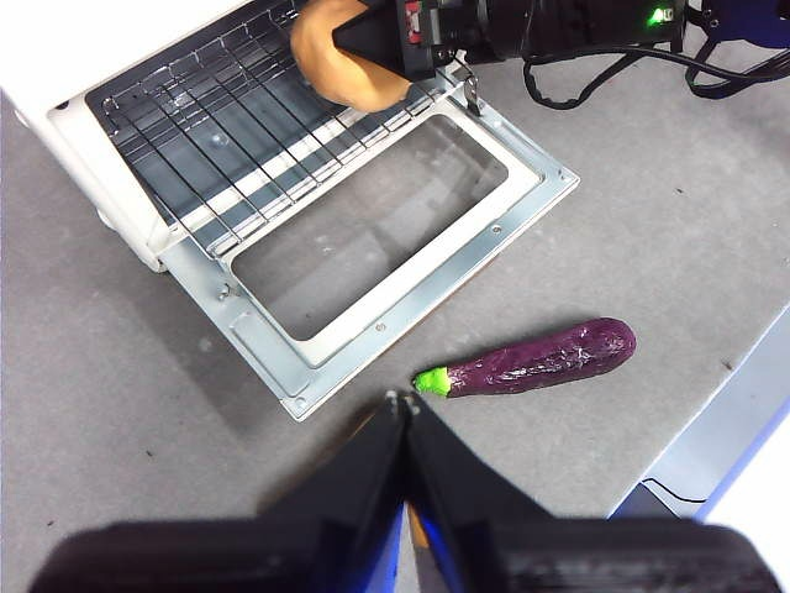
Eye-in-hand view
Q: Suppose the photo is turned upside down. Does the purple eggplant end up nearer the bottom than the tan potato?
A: No
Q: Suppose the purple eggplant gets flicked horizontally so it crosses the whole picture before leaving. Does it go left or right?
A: Left
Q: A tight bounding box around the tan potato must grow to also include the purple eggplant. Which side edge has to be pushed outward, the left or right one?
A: Right
